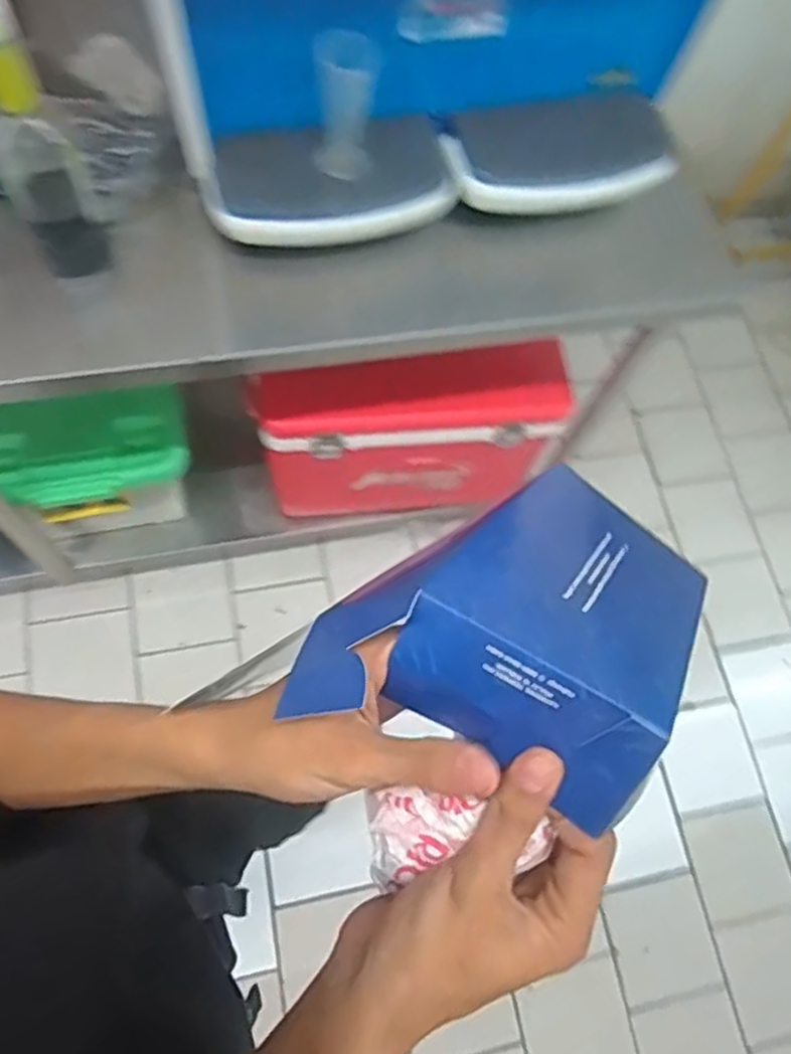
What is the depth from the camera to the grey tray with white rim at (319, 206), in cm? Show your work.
Edges: (201, 199), (449, 173)
Actual size parallel to the image plane ≈ 27.2 cm
Size in the image = √((449 − 201)² + (199 − 173)²) = 249 px
Focal length ≈ 730 px
Depth = focal length × actual size ÷ size in the image = 730 × 27.2 ÷ 249 = 79.7 cm
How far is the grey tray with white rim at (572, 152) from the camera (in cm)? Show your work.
Edges: (452, 172), (671, 139)
Actual size parallel to the image plane ≈ 25.3 cm
Size in the image = √((671 − 452)² + (172 − 139)²) = 221 px
Depth = focal length × actual size ÷ size in the image = 730 × 25.3 ÷ 221 = 83.6 cm
